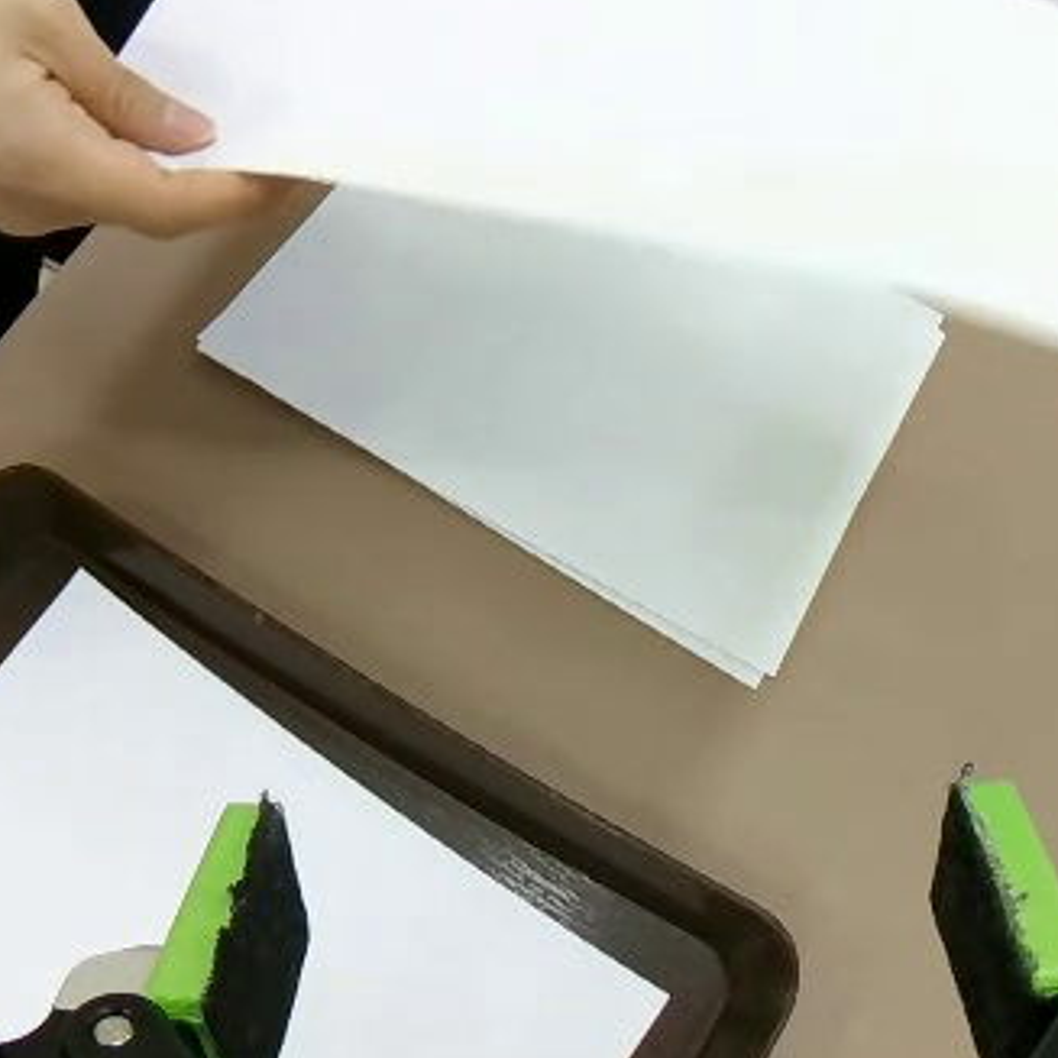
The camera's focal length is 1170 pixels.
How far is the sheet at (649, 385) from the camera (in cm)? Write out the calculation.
Real size ≈ 29.4 cm
Opposite edges: (329, 197), (857, 507)
Apparent size = √((857 - 329)² + (507 - 197)²) = 612 px
Depth = focal length × real size / apparent size = 1170 × 29.4 / 612 = 56.2 cm
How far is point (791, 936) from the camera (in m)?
0.409
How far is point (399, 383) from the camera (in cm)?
52.1
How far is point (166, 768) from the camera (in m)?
0.435
